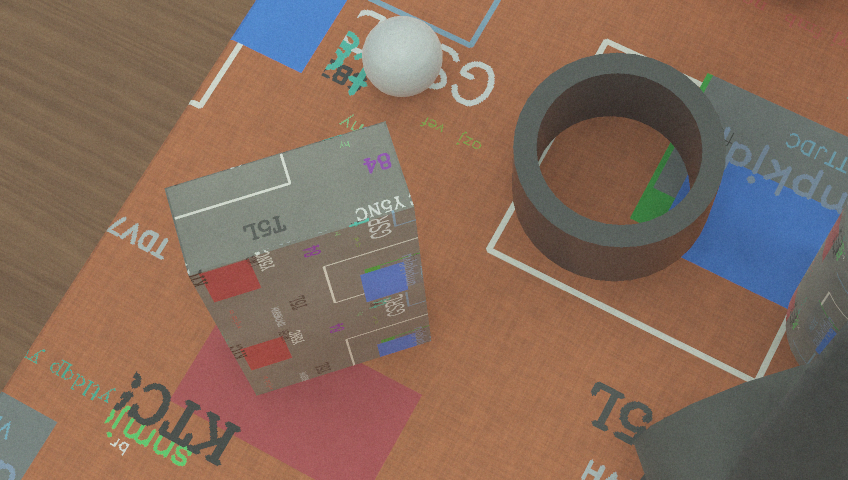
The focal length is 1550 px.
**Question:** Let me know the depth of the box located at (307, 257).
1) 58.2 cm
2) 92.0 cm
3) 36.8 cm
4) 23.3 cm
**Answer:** 1)

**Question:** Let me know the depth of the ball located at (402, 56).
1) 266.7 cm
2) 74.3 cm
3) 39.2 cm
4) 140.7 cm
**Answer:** 2)

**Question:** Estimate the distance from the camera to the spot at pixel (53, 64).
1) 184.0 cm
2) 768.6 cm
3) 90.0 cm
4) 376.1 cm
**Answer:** 1)

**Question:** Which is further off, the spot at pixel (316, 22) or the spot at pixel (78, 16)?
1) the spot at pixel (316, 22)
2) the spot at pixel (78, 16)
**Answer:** 2)

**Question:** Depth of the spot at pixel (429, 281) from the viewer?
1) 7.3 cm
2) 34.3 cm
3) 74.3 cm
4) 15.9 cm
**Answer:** 3)

